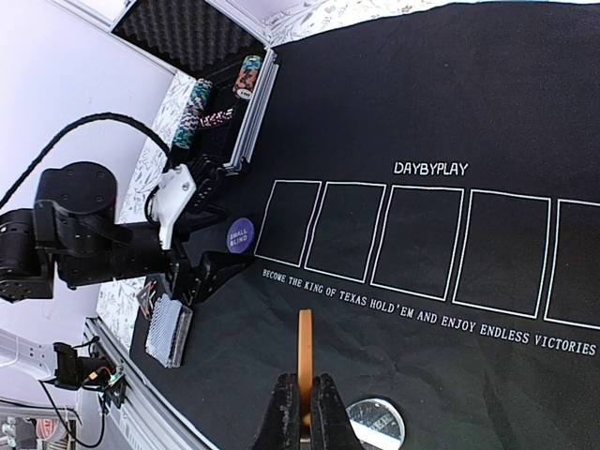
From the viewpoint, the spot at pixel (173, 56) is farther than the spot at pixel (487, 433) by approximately 325mm.
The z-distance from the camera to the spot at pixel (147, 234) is 286mm.
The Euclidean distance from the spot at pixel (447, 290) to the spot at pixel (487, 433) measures 123mm.
